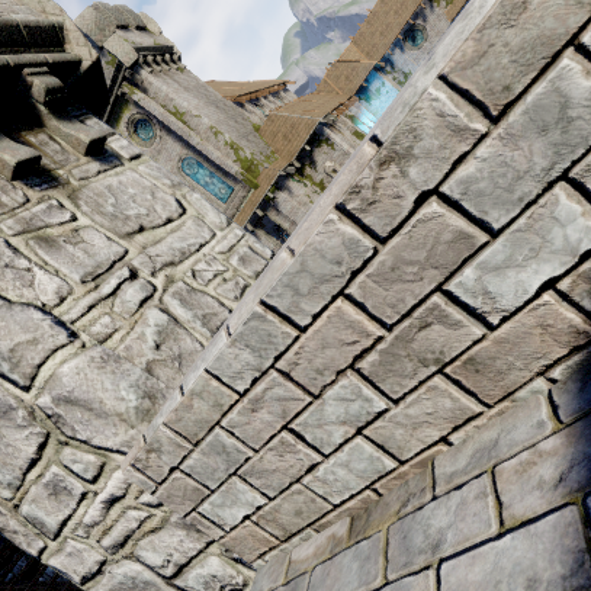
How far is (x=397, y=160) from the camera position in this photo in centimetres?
148

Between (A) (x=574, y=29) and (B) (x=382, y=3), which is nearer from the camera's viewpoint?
(A) (x=574, y=29)

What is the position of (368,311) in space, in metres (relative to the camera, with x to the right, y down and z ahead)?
(0.26, 0.06, 1.73)

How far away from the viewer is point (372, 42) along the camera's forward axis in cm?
4379

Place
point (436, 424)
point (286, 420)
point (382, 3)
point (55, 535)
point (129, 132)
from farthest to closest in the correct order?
point (382, 3), point (129, 132), point (55, 535), point (286, 420), point (436, 424)

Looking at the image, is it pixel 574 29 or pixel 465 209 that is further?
pixel 465 209

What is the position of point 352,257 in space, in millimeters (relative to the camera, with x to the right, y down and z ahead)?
(190, -126, 1652)

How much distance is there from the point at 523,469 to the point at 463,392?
0.33 meters

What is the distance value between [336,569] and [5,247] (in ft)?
9.83

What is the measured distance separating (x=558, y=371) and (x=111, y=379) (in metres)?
2.31

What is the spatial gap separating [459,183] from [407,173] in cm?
16

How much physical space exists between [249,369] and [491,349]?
0.94m

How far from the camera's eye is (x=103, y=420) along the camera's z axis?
105 inches

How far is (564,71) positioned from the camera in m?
1.30

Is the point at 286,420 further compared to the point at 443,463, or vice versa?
the point at 286,420

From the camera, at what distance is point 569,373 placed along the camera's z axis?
1664 millimetres

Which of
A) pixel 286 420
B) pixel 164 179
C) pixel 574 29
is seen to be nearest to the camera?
pixel 574 29

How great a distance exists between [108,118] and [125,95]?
1.90 m

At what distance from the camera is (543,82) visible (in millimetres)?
1321

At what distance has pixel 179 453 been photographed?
92.3 inches

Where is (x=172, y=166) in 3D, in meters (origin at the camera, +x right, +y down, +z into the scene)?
(-8.05, -8.23, 30.02)

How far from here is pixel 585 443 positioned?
1.43 meters

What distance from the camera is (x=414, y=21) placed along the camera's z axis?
138ft
